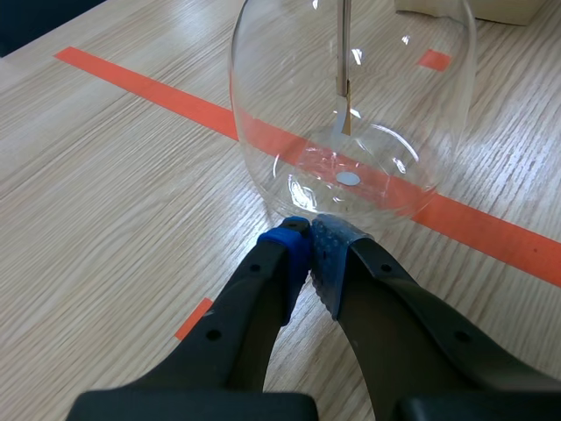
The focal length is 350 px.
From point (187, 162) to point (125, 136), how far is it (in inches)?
2.42

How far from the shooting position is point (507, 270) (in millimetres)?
136

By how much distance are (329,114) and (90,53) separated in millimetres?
257

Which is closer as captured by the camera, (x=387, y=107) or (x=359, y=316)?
(x=359, y=316)

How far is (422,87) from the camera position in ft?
0.695

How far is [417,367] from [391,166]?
4.87 inches

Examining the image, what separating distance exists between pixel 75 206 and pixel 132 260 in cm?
6.3

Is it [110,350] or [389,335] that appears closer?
[389,335]

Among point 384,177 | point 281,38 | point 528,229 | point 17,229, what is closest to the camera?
point 528,229

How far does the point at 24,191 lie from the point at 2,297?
78 mm

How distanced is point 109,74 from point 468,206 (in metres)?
0.295

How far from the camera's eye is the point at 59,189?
213 millimetres

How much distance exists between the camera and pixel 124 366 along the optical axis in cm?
14.0

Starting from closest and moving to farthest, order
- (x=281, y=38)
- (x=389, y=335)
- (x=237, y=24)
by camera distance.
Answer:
(x=389, y=335) < (x=281, y=38) < (x=237, y=24)

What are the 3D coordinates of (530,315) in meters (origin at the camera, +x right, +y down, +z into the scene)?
(0.090, 0.036, 0.124)

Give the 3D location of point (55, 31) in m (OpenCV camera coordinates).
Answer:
(-0.250, -0.205, 0.374)

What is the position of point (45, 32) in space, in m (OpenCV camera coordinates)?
(-0.274, -0.214, 0.393)

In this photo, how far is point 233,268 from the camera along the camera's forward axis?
15.8 centimetres

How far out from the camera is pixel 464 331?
2.66 inches

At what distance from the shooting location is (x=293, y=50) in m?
0.264

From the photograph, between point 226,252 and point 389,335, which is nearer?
point 389,335

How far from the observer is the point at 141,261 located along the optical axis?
0.556 ft

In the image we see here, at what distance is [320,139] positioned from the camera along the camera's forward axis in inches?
7.85
